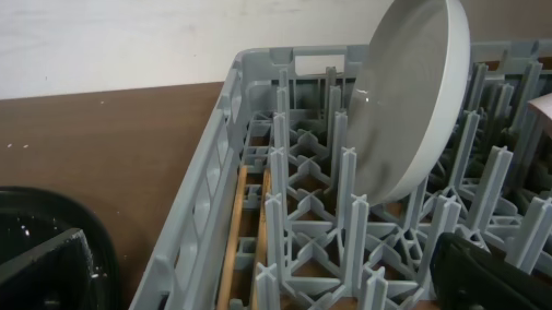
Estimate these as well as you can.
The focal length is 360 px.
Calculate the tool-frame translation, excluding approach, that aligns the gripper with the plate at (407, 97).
right by 132 mm, down by 41 mm
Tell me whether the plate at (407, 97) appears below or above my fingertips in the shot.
above
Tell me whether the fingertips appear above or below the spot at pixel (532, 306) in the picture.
above
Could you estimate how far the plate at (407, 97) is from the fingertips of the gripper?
261 mm
